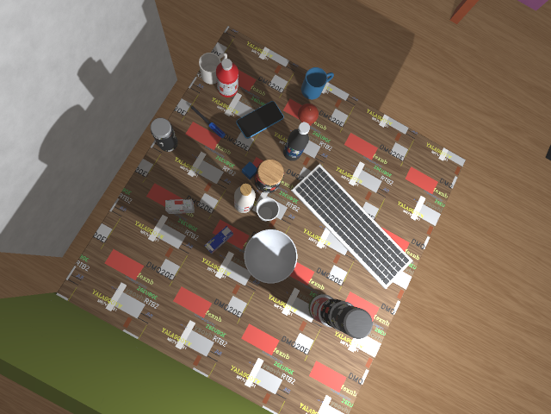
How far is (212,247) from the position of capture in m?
1.182

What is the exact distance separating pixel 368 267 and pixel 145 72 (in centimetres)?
122.7

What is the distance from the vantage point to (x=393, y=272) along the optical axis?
1.282 meters

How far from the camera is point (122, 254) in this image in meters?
1.220

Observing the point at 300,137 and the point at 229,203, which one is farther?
the point at 229,203

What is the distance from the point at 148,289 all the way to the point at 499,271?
5.946 feet

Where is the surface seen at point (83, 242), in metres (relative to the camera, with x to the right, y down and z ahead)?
(-0.919, 0.171, 1.926)

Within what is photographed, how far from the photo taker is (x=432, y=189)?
1359mm

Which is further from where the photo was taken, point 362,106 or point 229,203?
point 362,106

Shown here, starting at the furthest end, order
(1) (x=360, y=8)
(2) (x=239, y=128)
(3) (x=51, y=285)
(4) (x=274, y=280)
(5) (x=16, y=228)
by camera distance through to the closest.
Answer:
(1) (x=360, y=8), (3) (x=51, y=285), (5) (x=16, y=228), (2) (x=239, y=128), (4) (x=274, y=280)

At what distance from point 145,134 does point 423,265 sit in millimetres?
1571

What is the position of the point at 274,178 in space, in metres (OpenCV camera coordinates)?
(-0.004, -0.082, 1.178)

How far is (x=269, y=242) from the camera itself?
126.6cm

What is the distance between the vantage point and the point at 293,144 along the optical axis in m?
1.181

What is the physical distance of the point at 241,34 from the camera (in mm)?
1374

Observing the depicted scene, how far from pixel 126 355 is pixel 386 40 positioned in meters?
2.071

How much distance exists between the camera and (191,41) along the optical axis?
84.47 inches
